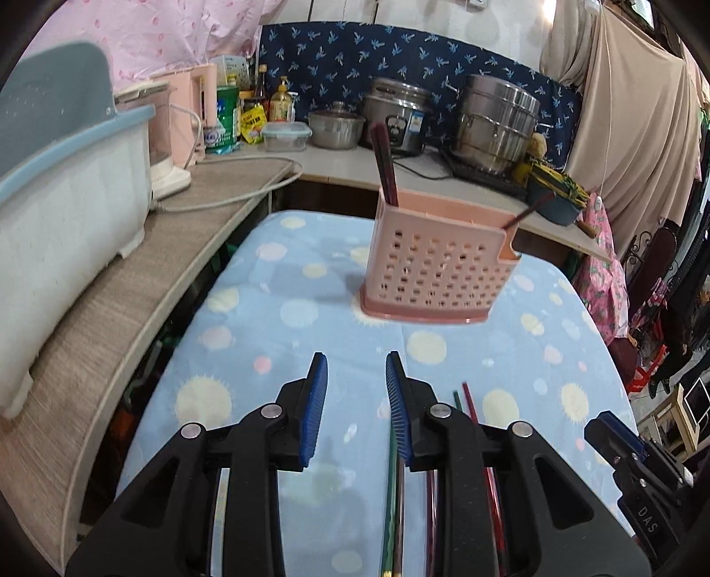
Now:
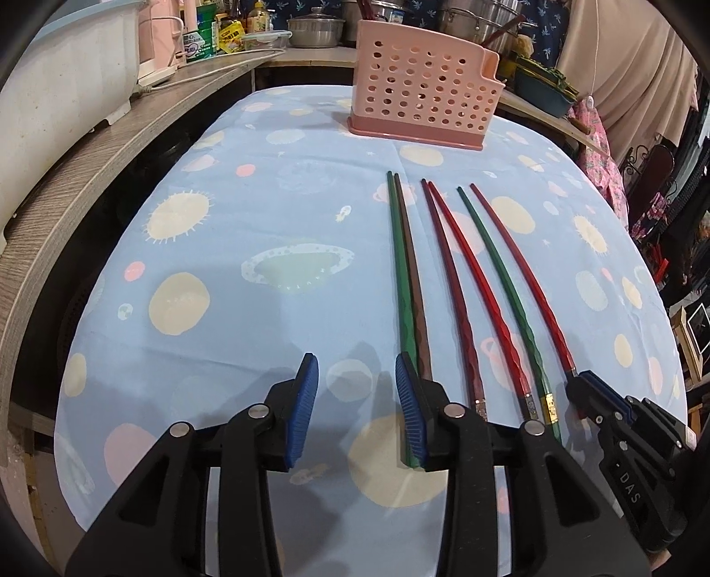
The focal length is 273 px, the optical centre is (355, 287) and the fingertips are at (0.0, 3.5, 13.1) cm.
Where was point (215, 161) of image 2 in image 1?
[232, 340]
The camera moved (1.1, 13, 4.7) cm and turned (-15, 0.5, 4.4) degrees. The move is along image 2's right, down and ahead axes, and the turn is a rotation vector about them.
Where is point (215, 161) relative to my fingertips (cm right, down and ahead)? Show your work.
Match in image 1: (232, 340)
Lens distortion: too large to triangulate
Depth ≈ 24.3 cm
Right of the camera ≈ -15.1 cm
Down from the camera ≈ -13.5 cm
From the fingertips = (right, down, depth) - fingertips = (-15.1, -13.5, 24.3) - (0.0, 3.5, 13.1) = (-15.1, -17.0, 11.2) cm
If I closed now, would that point be between the fingertips? no
